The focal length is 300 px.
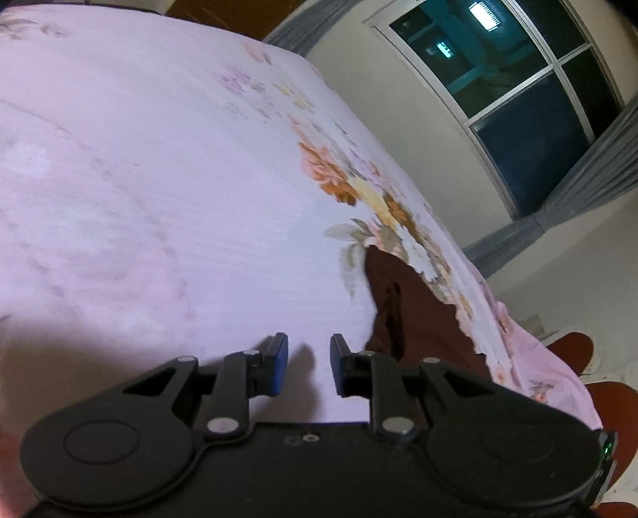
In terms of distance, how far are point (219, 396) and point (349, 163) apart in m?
0.471

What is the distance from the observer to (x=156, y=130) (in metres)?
0.166

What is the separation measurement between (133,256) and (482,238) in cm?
213.6

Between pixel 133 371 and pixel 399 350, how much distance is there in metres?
0.218

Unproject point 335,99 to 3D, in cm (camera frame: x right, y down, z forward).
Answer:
(7.1, -53.9, 81.8)

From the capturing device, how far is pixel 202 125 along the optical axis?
21.1cm

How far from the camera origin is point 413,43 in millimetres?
1324

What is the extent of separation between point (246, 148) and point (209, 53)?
0.686 feet

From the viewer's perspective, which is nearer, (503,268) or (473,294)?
(473,294)

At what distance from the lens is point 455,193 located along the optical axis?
1722 mm

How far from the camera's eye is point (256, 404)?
0.418 feet

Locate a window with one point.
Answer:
(518, 91)

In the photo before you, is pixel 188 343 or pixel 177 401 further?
pixel 188 343

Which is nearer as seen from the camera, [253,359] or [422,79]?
[253,359]

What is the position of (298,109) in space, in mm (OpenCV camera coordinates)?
(-23, -268, 440)

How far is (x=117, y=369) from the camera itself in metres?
0.089

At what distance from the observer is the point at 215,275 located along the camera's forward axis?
0.151m

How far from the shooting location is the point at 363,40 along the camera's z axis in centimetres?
134.6
